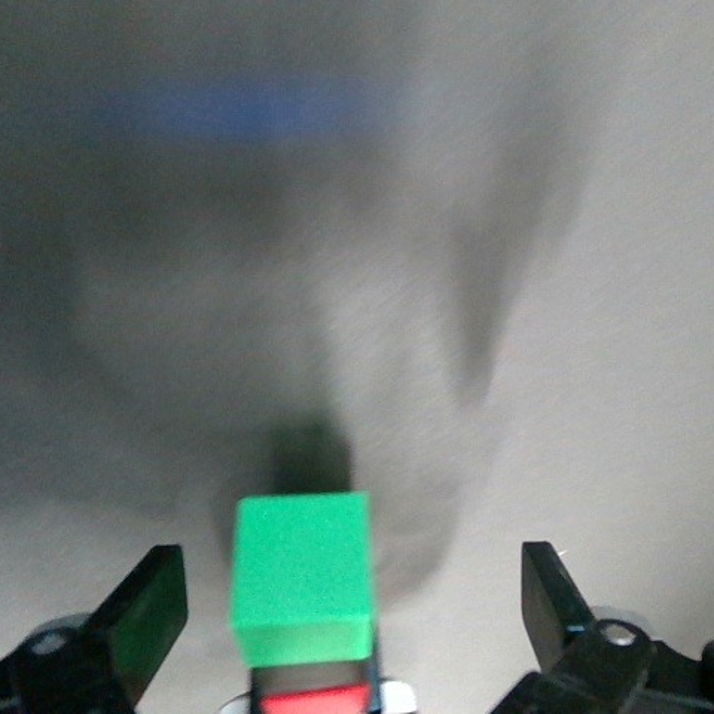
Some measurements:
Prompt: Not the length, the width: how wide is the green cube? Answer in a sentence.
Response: The real width of the green cube is roughly 0.032 m.

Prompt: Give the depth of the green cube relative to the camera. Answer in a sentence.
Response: By my estimate, the green cube is 0.131 m from the camera.

